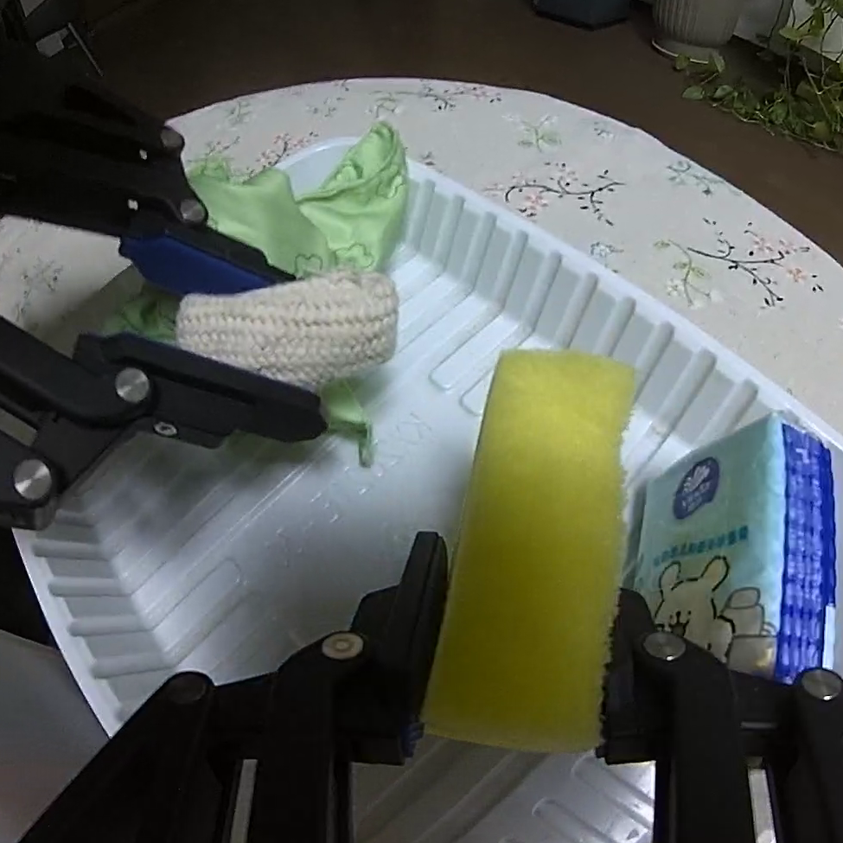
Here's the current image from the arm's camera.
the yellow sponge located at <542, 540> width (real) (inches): 1.1
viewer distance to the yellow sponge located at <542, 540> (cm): 8.6
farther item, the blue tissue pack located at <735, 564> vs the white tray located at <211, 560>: white tray
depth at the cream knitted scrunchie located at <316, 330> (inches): 4.7
